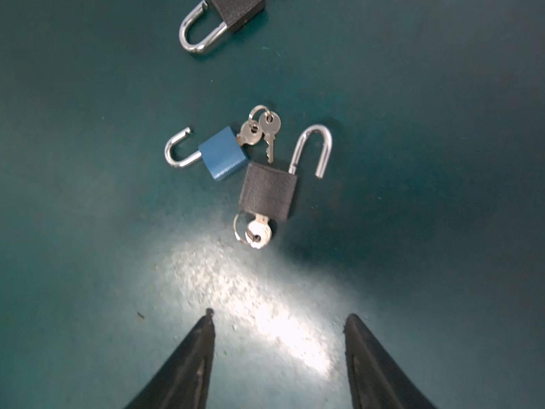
(1) At which pixel can you see the blue padlock, and how far away, in meters? Write "missing" for anything that's not in the picture.
Solution: (222, 152), 0.145m
